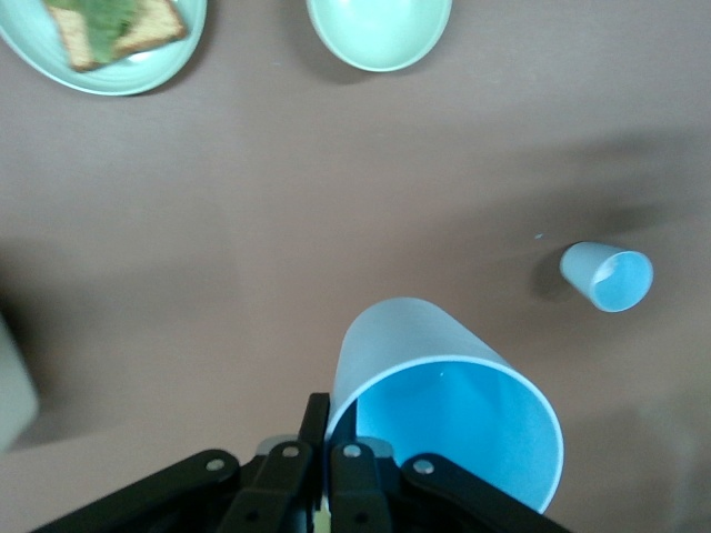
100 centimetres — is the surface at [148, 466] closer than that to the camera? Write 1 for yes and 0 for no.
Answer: 1
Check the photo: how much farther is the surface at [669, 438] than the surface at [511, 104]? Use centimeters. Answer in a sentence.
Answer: That's about 21.2 centimetres.
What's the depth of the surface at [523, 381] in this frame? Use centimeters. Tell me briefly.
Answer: 12.7 centimetres from the camera.
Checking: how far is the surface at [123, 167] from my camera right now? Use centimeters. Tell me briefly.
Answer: 46.9 centimetres from the camera.
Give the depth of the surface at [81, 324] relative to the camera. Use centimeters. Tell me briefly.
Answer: About 52.1 centimetres from the camera.
